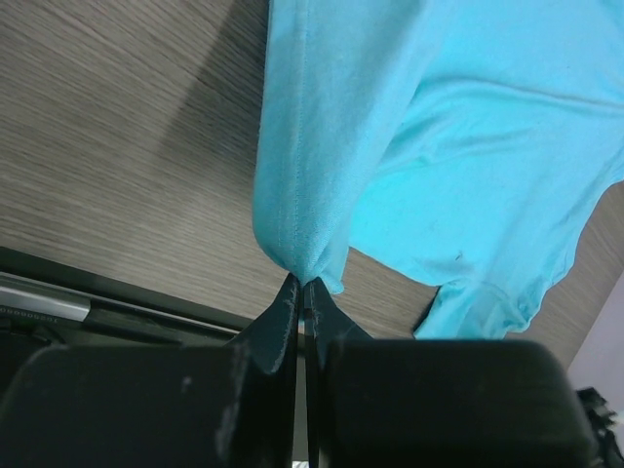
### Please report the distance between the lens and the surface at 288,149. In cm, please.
Approximately 16.9 centimetres.

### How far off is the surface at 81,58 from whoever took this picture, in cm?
18.9 centimetres from the camera.

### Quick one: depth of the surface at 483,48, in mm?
Its depth is about 332 millimetres.

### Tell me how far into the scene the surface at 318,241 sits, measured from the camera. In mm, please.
Close to 152 millimetres.

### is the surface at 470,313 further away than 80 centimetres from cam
No

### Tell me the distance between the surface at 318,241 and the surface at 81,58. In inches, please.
roughly 6.0 inches

